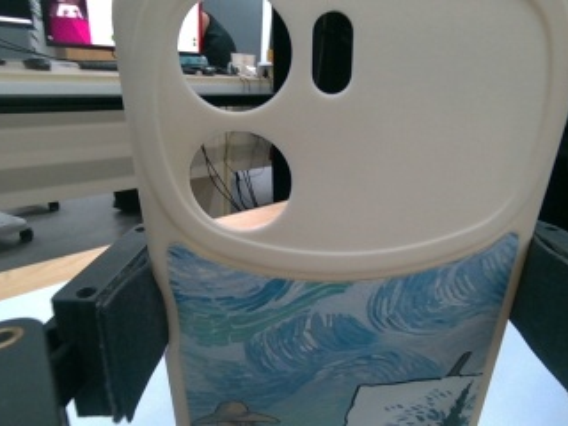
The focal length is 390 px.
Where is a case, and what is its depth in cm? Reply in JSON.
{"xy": [350, 222], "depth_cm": 6.8}
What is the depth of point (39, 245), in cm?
163.0
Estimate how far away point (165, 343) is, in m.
0.077
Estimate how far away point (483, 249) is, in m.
0.070
